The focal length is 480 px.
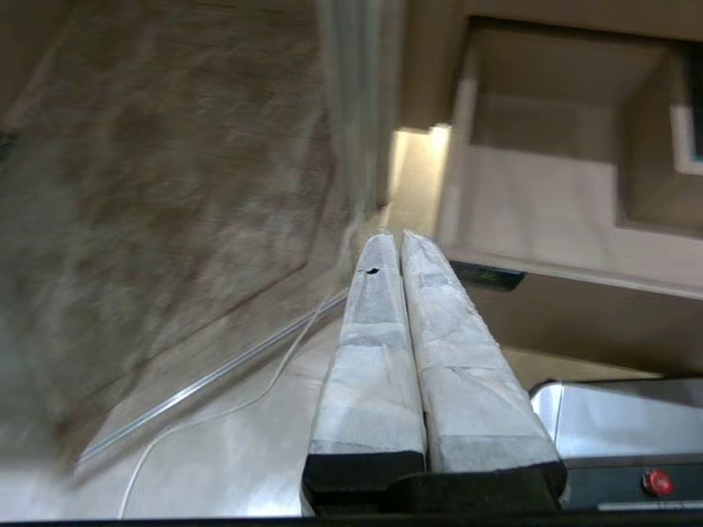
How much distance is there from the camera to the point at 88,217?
95.3 centimetres

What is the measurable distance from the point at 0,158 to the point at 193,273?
53.7 centimetres

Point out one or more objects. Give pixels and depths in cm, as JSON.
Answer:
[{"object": "pale tiled floor", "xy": [231, 454], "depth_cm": 78.6}]

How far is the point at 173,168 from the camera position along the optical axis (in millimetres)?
1003

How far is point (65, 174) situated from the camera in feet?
3.29

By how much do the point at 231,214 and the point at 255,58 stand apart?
0.42 meters

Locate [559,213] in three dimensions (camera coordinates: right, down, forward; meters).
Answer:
(0.296, -0.071, 0.685)

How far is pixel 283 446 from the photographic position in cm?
79.0

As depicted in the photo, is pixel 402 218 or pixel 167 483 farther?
pixel 402 218

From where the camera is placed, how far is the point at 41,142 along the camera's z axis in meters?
1.04

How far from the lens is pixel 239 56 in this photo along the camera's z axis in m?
1.13

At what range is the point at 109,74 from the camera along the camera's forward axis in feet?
3.69

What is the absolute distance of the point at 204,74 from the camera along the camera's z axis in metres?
1.11

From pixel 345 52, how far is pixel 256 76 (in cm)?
77.7

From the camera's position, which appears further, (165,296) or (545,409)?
(165,296)

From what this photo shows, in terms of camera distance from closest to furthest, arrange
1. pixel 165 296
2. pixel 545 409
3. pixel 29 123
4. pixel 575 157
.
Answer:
pixel 545 409
pixel 575 157
pixel 165 296
pixel 29 123

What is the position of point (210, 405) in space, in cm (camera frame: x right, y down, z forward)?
(-24.4, 24.6, 81.5)

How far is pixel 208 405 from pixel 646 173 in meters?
0.75
